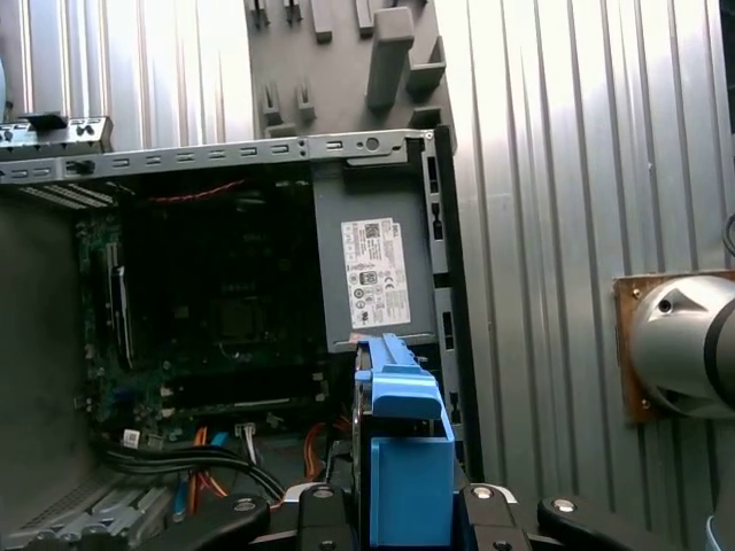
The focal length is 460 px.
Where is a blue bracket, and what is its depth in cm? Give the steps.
Pixel: (411, 470)
Endpoints: (371, 444), (453, 437)
Span in pixels = √((453 - 371)² + (444 - 437)²) = 82 px
Physical span ≈ 2.1 cm
Distance from the camera = focal length · physical span / span in pixels = 460 · 2.1 / 82 = 11.8 cm
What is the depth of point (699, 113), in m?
0.513
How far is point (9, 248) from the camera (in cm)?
36.6
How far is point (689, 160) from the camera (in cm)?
51.0
